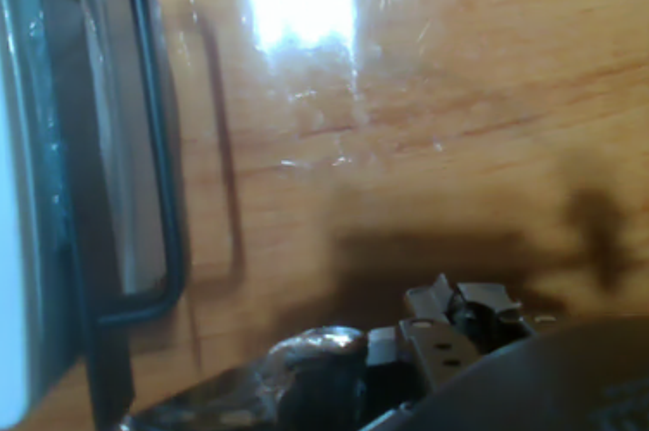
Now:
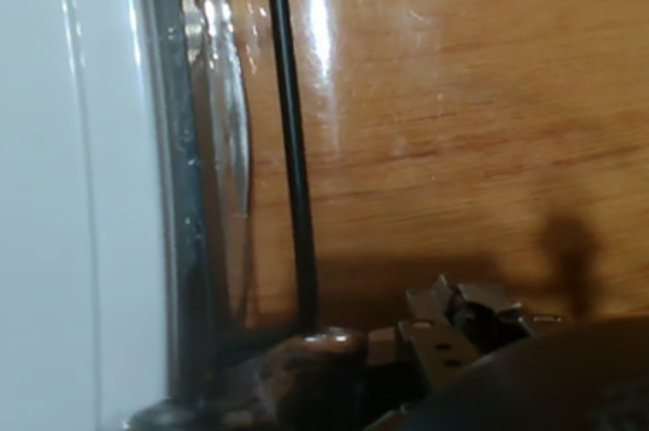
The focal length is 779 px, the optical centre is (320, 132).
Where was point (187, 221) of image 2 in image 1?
[55, 200]
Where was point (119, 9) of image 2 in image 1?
out of view
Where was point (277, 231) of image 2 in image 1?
[205, 204]
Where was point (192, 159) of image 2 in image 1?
[56, 143]
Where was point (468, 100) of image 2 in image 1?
[381, 76]
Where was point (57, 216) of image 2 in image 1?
out of view
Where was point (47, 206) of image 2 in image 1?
out of view
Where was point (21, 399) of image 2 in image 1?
out of view
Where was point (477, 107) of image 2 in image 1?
[389, 83]
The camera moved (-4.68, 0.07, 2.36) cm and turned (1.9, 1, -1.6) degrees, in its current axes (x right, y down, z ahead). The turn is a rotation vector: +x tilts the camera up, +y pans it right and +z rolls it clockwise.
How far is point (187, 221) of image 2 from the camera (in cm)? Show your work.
In image 1: (55, 200)
Lens distortion: small
Corrected for the turn = (55, 200) rotated by (-1.9, -1, 1.6) degrees = (37, 219)
Disparity in x = 37 - 187 = -150 px
Pixels from centre = 37 - 320 = -283 px
Depth = (focal length × move right - pixels from centre × move ahead) / disparity = (779 × (-4.68) - (-283) × 2.36) / (-150) = (-3645.72 - (-667.88)) / (-150) = -2977.84 / (-150) = 19.9 cm
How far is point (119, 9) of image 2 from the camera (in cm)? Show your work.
In image 1: out of view, so can't triangulate
Estimated depth ≈ 17.8 cm
